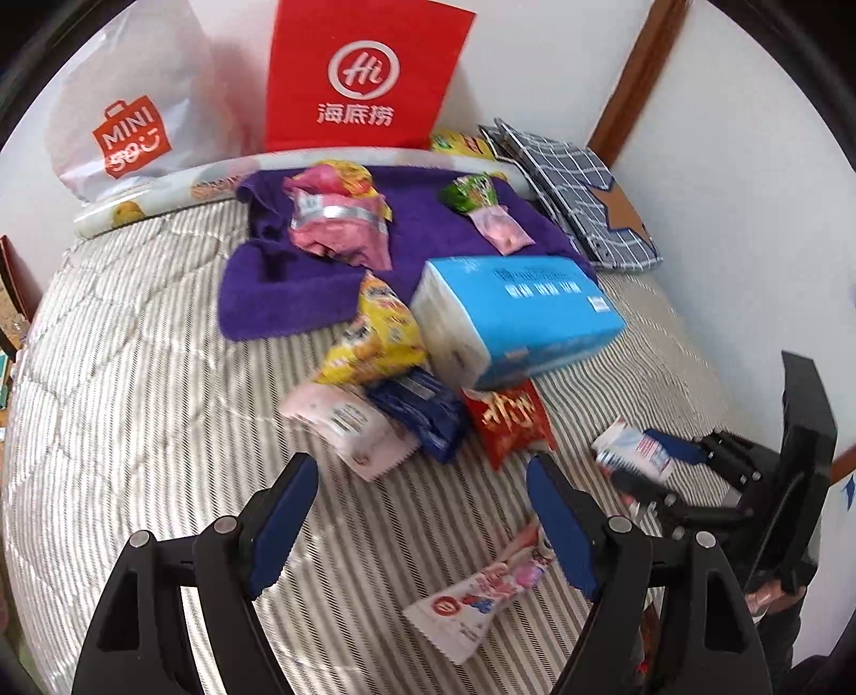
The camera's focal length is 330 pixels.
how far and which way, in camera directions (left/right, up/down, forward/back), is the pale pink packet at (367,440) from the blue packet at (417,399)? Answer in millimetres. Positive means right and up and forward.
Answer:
[-27, -20, -20]
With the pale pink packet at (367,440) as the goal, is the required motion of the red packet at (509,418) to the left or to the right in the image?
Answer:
left
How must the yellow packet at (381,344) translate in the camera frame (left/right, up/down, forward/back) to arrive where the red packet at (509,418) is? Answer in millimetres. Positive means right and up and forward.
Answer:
[73, -43, 26]
